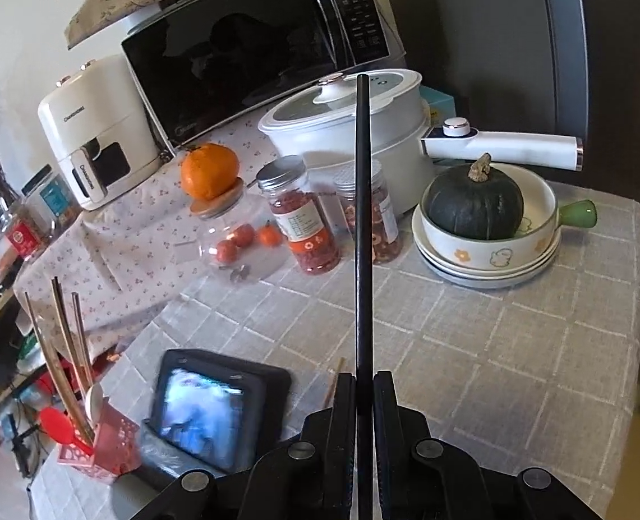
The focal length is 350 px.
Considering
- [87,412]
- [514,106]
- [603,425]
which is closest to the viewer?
[603,425]

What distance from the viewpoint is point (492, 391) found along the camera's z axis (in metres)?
0.257

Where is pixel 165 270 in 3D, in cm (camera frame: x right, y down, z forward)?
(-34.6, 1.7, 71.7)

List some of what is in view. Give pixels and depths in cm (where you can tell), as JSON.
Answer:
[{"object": "white pot", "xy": [348, 124]}, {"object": "black chopstick", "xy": [363, 237]}, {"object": "microwave", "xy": [258, 46], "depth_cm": 52.9}, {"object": "dark green pumpkin", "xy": [477, 206], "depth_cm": 29.5}, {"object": "red perforated utensil holder", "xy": [104, 441], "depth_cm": 25.4}]

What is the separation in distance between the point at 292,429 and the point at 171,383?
0.161 metres

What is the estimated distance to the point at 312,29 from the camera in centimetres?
53.6

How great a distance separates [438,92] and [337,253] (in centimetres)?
53.9

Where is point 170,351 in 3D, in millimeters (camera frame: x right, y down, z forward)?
(-94, 54, 196)

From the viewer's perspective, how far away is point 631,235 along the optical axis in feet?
0.986

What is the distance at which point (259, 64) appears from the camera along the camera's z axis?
0.551m

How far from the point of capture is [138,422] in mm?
371

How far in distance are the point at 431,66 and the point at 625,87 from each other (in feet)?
1.580

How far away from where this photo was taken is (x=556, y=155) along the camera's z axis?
320 mm

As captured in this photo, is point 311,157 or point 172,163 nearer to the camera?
point 311,157

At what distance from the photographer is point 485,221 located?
0.293 m

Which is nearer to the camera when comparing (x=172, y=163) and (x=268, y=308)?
(x=268, y=308)

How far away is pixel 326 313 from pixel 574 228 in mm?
331

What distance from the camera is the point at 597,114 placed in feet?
1.302
